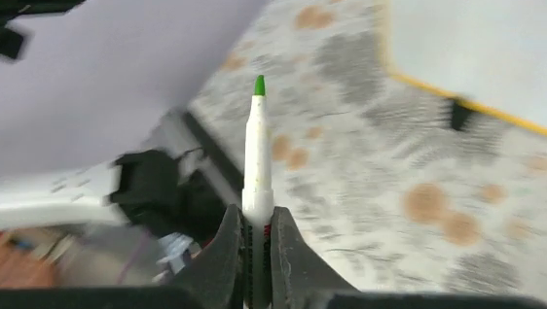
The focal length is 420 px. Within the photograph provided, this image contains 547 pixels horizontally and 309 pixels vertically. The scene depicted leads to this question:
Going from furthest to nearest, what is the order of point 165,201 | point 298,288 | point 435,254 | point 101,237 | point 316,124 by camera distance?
1. point 101,237
2. point 316,124
3. point 165,201
4. point 435,254
5. point 298,288

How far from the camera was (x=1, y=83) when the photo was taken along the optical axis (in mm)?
636

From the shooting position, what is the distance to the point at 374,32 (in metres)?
0.528

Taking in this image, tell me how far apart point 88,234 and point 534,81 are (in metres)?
0.757

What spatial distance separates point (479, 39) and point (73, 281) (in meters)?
0.748

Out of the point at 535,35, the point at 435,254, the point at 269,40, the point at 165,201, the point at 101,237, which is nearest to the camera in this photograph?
the point at 535,35

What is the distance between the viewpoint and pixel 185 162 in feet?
2.221

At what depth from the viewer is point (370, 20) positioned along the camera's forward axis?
1.781 feet

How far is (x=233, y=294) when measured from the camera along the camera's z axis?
2.88 inches

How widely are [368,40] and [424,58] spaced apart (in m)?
0.140

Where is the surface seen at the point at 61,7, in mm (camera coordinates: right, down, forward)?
(-113, -78, 221)

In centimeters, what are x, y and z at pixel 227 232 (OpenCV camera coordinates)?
(-1.3, 2.1, 11.3)

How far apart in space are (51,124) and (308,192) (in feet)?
1.565

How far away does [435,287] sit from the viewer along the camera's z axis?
0.352 metres

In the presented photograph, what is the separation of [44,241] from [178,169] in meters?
0.543

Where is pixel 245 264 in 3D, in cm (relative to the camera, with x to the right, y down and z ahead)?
(-0.6, 2.4, 9.0)

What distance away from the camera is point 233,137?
626 millimetres

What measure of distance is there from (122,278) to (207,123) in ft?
0.925

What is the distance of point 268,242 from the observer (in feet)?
0.363

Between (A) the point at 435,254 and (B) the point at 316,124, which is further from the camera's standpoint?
(B) the point at 316,124

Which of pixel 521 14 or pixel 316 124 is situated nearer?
pixel 521 14

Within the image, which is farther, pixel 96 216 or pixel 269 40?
pixel 269 40

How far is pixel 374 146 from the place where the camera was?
1.492ft
